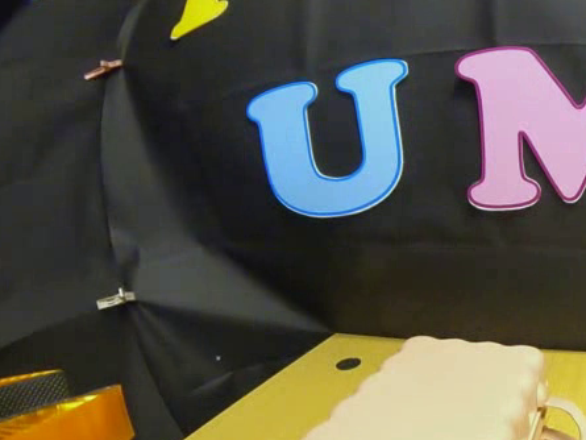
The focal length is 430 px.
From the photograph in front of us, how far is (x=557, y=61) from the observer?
0.518m

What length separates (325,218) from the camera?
82.0 cm

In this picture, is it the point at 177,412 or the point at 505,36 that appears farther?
the point at 177,412

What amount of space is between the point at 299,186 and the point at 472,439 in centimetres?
61.0

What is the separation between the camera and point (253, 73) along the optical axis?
0.814 metres

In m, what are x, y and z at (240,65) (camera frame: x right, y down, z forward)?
(-0.146, -0.360, 0.828)

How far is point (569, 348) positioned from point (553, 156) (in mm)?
410

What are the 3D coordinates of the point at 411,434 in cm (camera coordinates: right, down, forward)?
(9.8, 22.4, 33.3)

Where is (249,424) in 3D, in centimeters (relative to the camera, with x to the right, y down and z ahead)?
(-10.4, 37.8, 66.1)

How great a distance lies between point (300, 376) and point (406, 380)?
1.349ft

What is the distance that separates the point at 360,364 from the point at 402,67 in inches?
24.88

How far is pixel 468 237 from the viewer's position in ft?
2.196

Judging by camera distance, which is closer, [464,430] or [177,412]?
[464,430]

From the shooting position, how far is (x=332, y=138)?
0.755 metres

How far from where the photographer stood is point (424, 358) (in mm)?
492

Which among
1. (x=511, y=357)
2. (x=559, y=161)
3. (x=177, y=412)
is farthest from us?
(x=177, y=412)

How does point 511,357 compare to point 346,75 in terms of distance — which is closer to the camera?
point 511,357

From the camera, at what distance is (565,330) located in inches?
23.70

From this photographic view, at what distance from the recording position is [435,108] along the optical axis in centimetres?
65.1

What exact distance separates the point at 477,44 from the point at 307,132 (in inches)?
13.14

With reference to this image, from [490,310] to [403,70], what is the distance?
0.514 metres

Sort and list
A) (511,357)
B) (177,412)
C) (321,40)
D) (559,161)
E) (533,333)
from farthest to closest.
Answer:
(177,412), (321,40), (533,333), (559,161), (511,357)

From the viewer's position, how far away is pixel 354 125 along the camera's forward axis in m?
0.726
